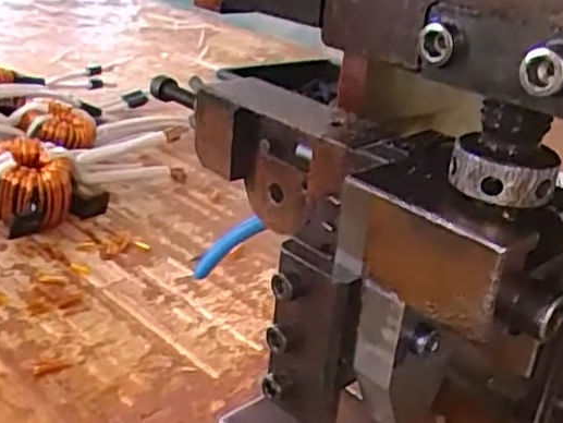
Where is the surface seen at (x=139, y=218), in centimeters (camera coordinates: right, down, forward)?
(-14.6, 0.7, 72.8)

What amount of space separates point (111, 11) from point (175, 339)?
1.054 metres

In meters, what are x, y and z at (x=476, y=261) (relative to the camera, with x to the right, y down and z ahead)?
(0.050, 0.013, 0.177)

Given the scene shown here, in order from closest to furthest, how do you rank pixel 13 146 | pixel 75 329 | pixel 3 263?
pixel 75 329
pixel 3 263
pixel 13 146

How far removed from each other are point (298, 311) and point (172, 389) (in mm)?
305

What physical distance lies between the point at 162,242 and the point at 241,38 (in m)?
0.763

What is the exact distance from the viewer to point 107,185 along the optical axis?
75.6 cm

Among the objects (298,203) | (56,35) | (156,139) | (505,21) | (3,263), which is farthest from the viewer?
(56,35)

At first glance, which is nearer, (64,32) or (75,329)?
(75,329)

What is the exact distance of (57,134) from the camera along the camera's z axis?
0.778 metres

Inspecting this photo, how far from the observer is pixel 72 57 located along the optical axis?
1.286 metres

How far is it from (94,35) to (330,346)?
1268 millimetres

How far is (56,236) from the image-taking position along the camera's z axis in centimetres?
67.3

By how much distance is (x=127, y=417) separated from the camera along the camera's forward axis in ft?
1.537

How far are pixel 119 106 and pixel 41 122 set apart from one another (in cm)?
24.6

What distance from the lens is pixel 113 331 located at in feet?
1.794

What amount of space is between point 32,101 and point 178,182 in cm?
17.8

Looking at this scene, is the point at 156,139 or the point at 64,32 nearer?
the point at 156,139

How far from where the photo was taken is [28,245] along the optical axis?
25.59 inches

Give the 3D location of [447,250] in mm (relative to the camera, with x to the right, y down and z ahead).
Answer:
(43, 10, 183)

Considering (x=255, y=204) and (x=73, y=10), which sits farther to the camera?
(x=73, y=10)

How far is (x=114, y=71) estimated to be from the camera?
3.878 ft

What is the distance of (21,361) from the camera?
50.8 cm
